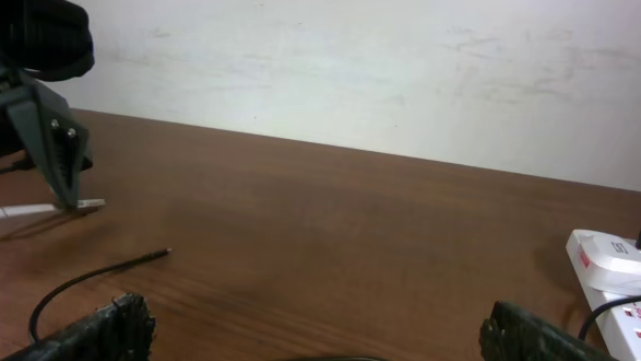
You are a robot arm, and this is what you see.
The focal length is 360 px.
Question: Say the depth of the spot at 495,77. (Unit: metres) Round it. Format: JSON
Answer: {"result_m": 0.52}

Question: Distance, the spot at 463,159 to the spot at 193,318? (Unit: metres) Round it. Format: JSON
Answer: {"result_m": 0.48}

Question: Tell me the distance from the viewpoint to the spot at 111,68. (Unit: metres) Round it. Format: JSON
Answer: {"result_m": 0.73}

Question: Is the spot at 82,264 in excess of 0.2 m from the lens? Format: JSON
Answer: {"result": true}

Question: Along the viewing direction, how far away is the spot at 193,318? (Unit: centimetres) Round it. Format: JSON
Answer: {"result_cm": 30}

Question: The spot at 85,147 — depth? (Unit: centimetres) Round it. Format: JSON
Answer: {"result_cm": 30}

